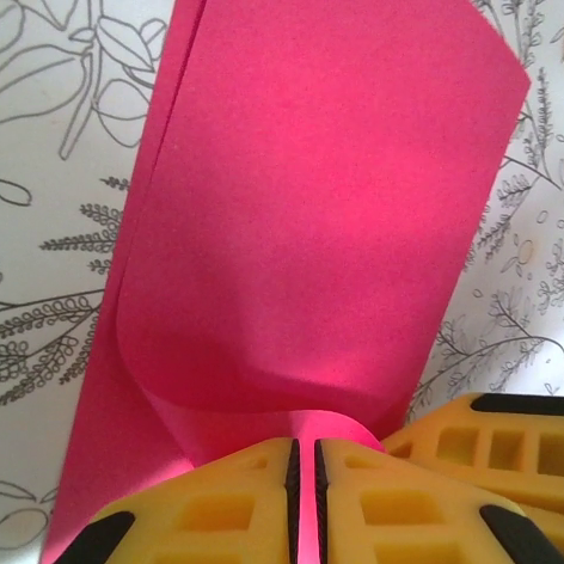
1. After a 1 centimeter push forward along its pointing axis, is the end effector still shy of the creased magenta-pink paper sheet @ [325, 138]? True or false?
True.
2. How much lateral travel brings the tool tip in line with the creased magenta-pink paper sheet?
0.4 centimeters right.
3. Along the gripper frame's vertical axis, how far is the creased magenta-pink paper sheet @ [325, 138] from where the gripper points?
5.8 centimeters up.
